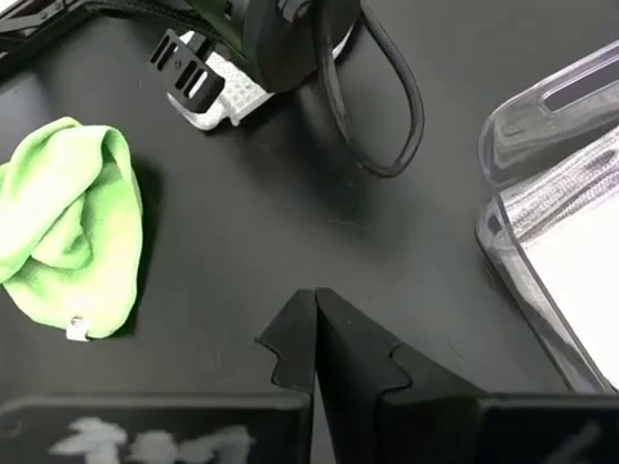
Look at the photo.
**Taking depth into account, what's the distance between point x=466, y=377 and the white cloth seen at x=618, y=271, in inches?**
Close to 4.1 in.

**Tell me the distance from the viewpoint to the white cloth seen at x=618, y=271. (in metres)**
Roughly 0.243 m from the viewpoint.

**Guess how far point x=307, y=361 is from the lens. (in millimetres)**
66 mm from the camera.

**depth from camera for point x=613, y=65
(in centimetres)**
Its depth is about 21.3 cm.

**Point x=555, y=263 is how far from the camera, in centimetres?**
It's roughly 24.9 cm from the lens.

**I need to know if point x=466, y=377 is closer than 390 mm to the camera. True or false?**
True

